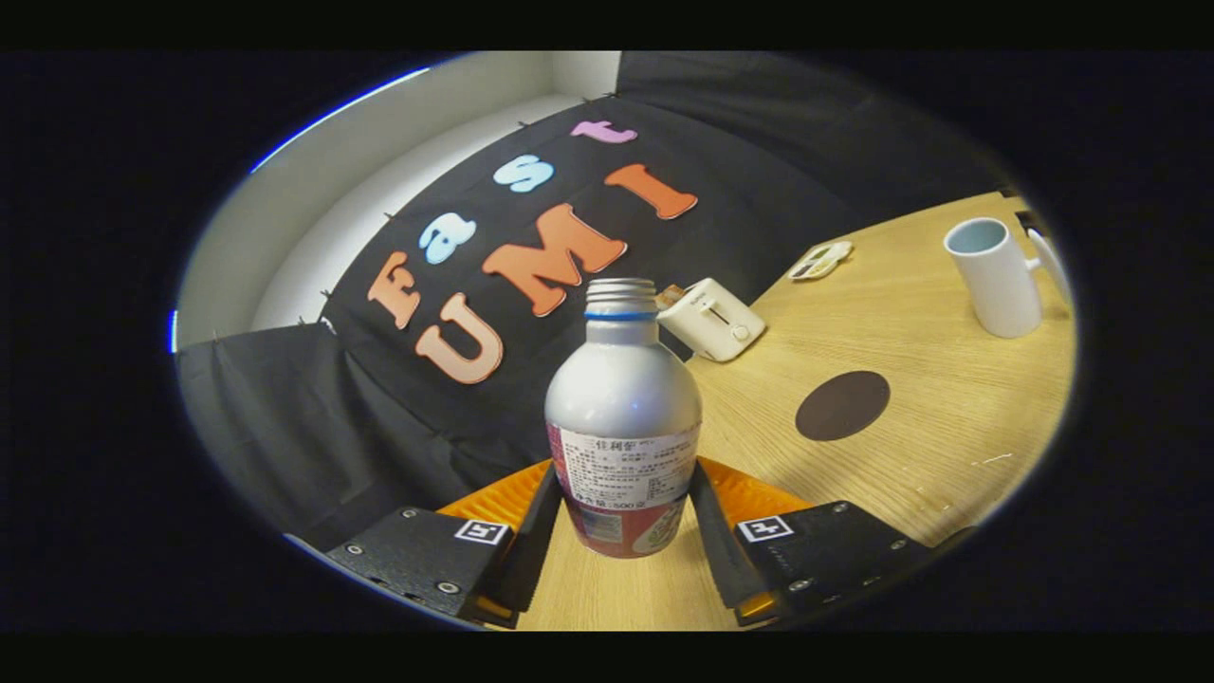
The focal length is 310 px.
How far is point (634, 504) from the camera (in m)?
0.11
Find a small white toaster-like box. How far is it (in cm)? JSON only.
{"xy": [713, 320], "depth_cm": 55.4}
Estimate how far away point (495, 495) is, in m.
0.10
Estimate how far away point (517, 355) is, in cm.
99.6
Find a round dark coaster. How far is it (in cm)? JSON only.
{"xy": [842, 405], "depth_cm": 23.4}
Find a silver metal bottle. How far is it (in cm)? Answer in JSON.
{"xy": [623, 398], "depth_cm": 10.0}
